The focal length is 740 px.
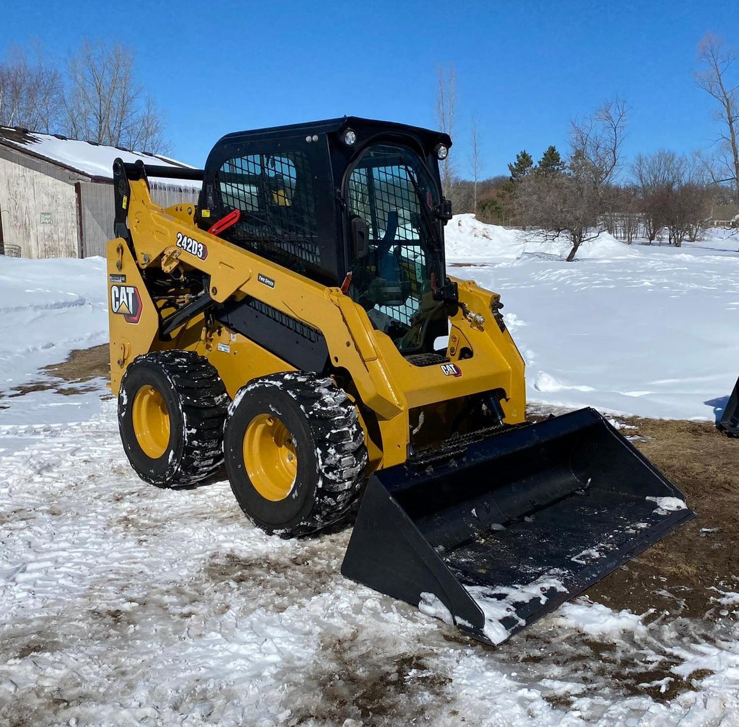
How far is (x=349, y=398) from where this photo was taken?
418 centimetres

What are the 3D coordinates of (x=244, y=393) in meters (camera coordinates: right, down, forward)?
(-0.72, 0.17, 4.29)

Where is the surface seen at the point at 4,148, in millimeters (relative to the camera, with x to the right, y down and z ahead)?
(-9233, -5448, 18781)

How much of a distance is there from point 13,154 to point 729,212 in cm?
5262

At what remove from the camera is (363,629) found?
324 cm

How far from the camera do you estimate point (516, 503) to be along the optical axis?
14.1ft

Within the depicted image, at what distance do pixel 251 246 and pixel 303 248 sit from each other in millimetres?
522

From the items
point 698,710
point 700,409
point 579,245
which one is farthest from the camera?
point 579,245

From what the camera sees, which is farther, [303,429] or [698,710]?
[303,429]

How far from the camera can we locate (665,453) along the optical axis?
231 inches

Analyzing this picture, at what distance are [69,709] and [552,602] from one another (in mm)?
2015

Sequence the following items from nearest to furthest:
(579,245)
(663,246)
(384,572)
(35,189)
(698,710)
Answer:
(698,710), (384,572), (35,189), (579,245), (663,246)

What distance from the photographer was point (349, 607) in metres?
3.43

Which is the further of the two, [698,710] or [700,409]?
[700,409]

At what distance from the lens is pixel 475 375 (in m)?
4.51

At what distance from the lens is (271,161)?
466 cm

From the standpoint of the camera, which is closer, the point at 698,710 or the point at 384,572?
the point at 698,710

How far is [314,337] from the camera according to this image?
4430 millimetres

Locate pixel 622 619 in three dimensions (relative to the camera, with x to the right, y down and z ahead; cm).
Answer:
(113, 114, 330)

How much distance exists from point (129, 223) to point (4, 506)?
217 centimetres

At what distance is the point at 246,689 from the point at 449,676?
776 mm

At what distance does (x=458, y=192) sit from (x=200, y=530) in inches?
2048

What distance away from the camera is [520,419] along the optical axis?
15.6 feet
